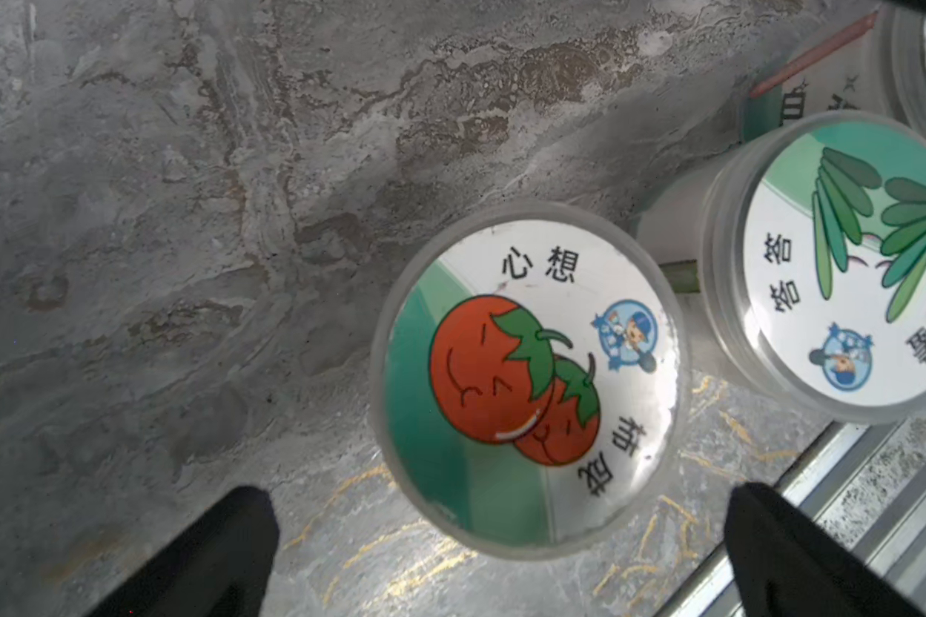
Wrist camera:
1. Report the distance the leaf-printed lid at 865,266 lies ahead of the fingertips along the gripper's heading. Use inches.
Roughly 2.3 inches.
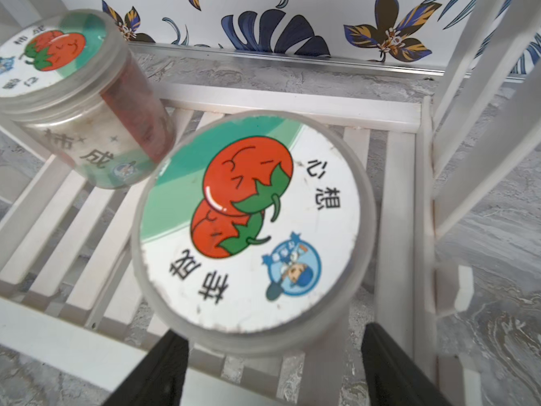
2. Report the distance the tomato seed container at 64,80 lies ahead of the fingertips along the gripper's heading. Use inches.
Roughly 3.6 inches.
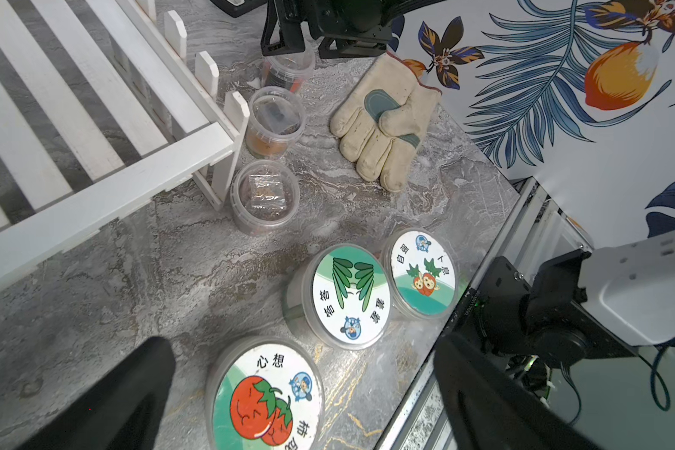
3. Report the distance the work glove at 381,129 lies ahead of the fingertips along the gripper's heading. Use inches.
Roughly 14.6 inches.
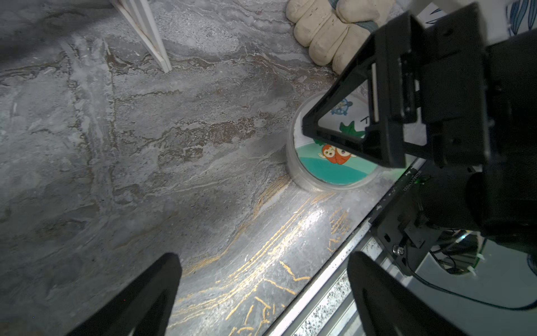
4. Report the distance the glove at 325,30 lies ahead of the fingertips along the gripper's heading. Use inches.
Roughly 10.5 inches.
